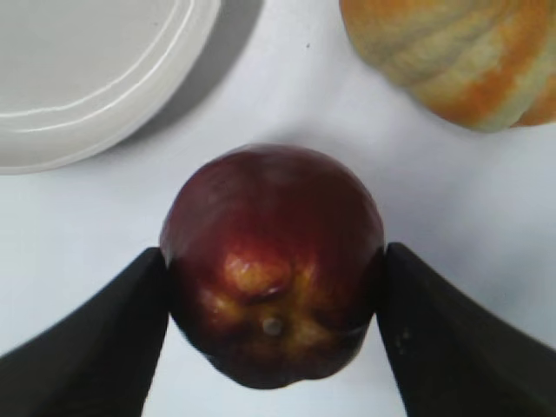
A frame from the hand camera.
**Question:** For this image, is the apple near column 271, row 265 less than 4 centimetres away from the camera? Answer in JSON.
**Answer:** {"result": false}

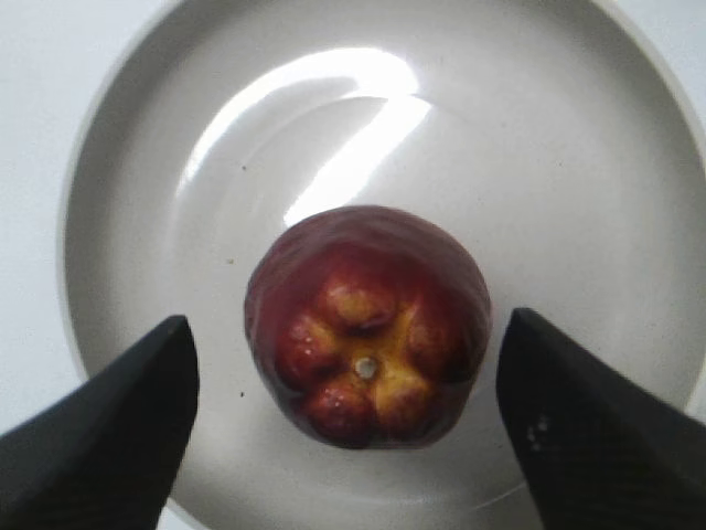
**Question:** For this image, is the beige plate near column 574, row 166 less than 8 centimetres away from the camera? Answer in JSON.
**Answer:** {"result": false}

